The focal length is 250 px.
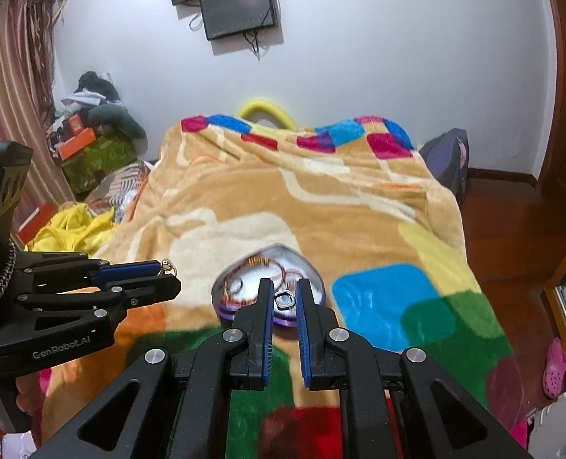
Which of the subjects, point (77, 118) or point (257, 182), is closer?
point (257, 182)

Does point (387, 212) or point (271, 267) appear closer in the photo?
point (271, 267)

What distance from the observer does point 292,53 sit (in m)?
1.08

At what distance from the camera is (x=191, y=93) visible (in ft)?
4.27

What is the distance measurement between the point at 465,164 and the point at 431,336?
1267mm

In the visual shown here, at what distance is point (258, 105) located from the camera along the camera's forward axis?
50.40 inches

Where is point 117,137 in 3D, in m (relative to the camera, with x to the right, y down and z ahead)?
(-1.161, -0.642, 1.392)

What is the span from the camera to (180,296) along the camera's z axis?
0.815 ft

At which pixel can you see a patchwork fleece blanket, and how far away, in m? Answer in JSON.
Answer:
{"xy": [328, 208], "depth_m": 0.335}

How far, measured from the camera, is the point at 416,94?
3.585 feet

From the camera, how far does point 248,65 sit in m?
1.16

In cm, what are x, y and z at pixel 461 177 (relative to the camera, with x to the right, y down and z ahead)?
(93.8, -27.1, 104.6)

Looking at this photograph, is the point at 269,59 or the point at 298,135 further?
the point at 269,59

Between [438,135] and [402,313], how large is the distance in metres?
1.46

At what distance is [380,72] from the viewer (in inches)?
41.87

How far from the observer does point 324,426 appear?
131mm

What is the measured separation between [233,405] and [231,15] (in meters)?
1.46

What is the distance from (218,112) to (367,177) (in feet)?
3.91
